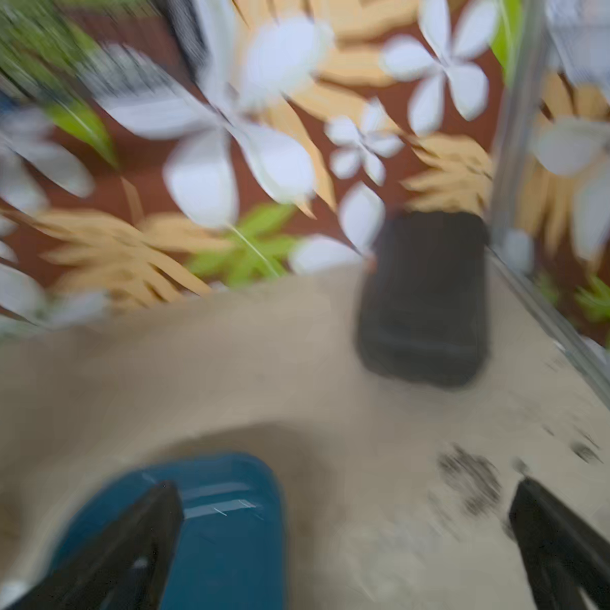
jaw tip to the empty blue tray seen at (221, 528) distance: 10.1 in
